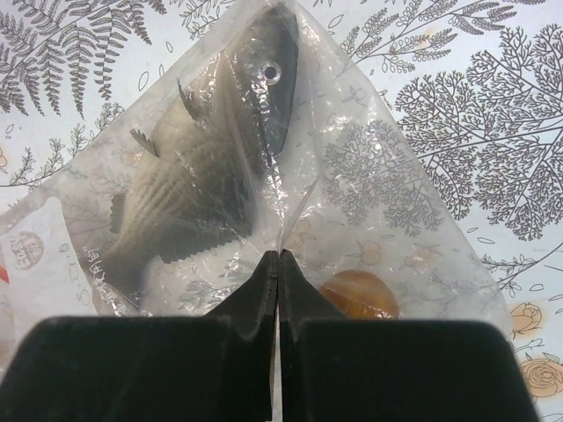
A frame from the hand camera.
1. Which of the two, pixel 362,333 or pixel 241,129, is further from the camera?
That's pixel 241,129.
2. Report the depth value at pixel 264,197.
It's roughly 20 centimetres from the lens.
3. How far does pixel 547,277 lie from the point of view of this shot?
Depth: 19 centimetres.
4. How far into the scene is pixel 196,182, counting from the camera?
Depth: 20 centimetres.
